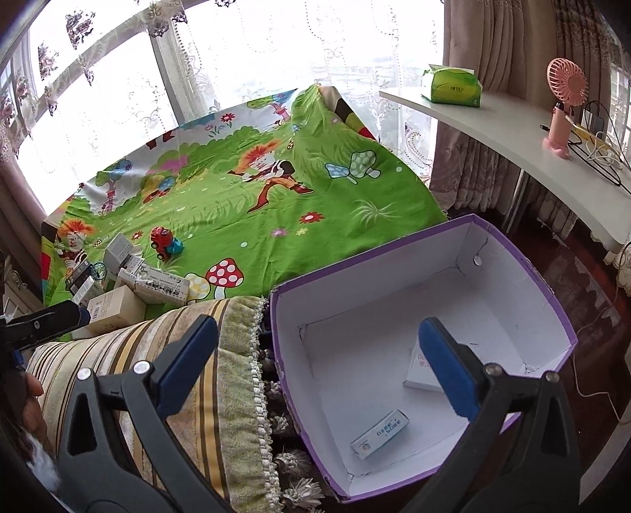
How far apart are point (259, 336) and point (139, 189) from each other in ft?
2.06

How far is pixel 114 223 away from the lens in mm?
501

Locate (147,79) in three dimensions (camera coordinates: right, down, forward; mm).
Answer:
(-536, -521, 476)

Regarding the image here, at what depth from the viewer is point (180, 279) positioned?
27.5 cm

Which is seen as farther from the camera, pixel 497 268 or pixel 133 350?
pixel 497 268

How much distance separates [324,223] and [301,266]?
0.264 feet

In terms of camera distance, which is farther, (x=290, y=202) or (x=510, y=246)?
(x=290, y=202)

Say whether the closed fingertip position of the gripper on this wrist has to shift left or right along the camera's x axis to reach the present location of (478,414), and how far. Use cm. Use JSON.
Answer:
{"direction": "right", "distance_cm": 4.4}

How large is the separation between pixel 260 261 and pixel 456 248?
29.3 centimetres

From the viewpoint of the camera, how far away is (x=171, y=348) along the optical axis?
76mm

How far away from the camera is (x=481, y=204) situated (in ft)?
3.25

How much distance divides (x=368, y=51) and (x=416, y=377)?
2.731ft

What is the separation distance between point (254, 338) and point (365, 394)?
161 mm

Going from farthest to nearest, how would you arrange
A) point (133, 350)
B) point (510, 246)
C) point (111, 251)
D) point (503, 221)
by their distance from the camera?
point (503, 221), point (111, 251), point (510, 246), point (133, 350)

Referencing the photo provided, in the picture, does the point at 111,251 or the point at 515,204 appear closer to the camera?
the point at 111,251

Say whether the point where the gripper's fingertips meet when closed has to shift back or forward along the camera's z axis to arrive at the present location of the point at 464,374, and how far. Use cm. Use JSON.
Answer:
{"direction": "back", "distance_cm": 6.6}

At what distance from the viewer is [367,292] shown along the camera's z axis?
13.02 inches

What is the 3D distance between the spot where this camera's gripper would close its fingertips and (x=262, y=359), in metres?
0.11

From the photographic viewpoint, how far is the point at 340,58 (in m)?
0.59

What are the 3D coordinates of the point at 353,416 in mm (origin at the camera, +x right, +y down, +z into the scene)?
(41, 206, 239)

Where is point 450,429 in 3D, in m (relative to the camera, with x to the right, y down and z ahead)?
(0.159, 0.223, 0.199)

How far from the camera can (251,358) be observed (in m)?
0.19

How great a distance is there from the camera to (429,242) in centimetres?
30.2

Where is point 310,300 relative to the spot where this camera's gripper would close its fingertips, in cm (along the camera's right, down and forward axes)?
(-1.2, 3.1, 17.1)

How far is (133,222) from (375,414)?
2.108ft

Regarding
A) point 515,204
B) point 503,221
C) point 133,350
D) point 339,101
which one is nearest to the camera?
point 133,350

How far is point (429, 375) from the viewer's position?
0.775 feet
